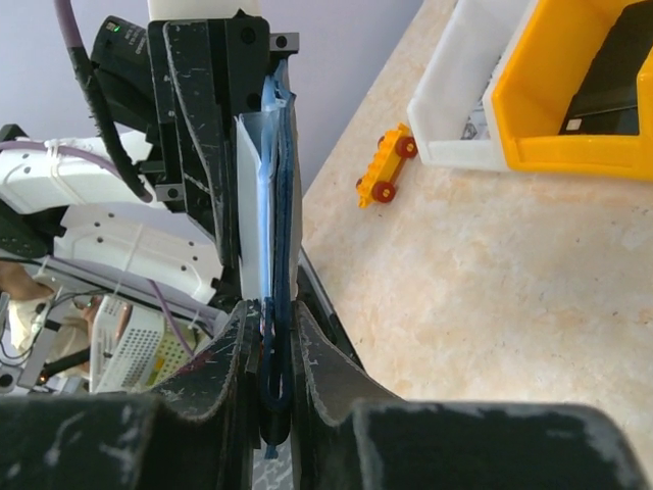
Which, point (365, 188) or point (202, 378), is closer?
point (202, 378)

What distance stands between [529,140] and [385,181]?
0.228 m

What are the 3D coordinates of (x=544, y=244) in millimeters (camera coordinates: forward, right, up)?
(372, 175, 0)

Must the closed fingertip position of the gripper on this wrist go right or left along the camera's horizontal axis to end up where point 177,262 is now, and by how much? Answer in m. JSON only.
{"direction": "left", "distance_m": 0.164}

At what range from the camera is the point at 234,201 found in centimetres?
18.7

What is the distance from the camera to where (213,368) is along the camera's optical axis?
0.086 meters

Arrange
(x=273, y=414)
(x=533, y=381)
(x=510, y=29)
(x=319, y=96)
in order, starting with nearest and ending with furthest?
(x=273, y=414), (x=533, y=381), (x=510, y=29), (x=319, y=96)

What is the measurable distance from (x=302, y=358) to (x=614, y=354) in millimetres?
281

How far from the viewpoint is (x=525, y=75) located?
36.9 cm

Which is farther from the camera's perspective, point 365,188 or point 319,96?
point 319,96

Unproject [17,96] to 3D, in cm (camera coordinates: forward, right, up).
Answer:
(66.3, -49.7, 23.9)

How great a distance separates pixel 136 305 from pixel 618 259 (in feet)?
2.714

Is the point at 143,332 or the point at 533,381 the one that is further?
the point at 143,332

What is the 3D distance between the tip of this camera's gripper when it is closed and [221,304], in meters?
0.417

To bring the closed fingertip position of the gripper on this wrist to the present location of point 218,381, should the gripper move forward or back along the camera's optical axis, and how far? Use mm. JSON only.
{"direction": "back", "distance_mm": 69}

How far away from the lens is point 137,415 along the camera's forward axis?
0.032 meters

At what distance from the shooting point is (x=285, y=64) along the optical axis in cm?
24.3

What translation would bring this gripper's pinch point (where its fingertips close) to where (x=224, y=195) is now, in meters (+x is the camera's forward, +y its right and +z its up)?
(0.040, -0.027, 0.043)

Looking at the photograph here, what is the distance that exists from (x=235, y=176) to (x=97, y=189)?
271 millimetres

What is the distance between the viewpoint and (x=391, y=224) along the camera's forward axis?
1.835ft

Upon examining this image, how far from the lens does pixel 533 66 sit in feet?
1.215

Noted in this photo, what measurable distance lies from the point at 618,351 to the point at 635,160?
123 millimetres

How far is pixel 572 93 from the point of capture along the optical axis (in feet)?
1.284

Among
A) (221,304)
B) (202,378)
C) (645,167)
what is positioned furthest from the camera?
(221,304)

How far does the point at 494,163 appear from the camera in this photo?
0.406 meters

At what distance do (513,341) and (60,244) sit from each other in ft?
1.530

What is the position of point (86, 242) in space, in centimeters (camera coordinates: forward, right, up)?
(48.0, -27.5, 0.3)
